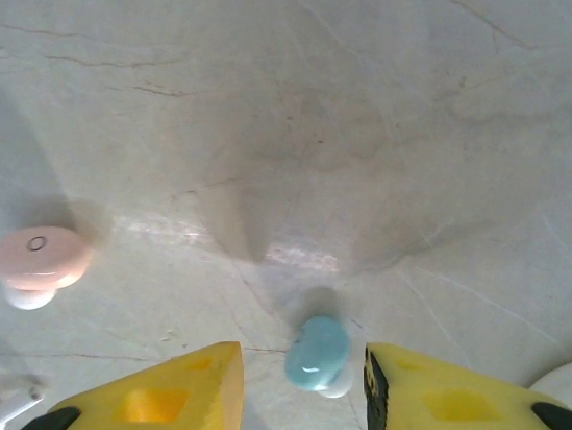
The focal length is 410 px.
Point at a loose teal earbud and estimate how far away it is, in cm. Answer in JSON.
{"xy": [317, 352], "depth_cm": 11.0}
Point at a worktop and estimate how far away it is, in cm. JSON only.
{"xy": [384, 82], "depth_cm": 8.9}
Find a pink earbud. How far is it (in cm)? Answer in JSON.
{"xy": [39, 260], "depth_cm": 9.9}
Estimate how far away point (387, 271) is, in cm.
11.1
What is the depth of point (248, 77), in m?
0.09
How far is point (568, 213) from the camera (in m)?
0.10
